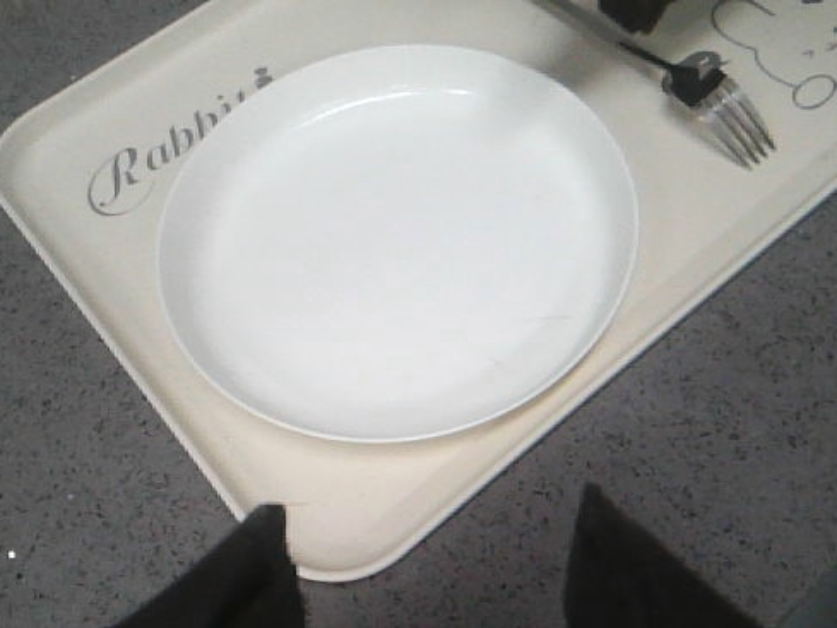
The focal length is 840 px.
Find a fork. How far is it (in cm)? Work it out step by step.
Location: (697, 81)
Endpoints: (685, 105), (719, 71)
Apparent span = sqrt((719 - 685)^2 + (105 - 71)^2) = 48 px
True span ≈ 1.9 cm
Depth = focal length * true span / apparent span = 840 * 1.9 / 48 = 33.2 cm
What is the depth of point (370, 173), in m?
0.36
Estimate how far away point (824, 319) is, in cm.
30.9
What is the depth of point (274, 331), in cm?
32.7
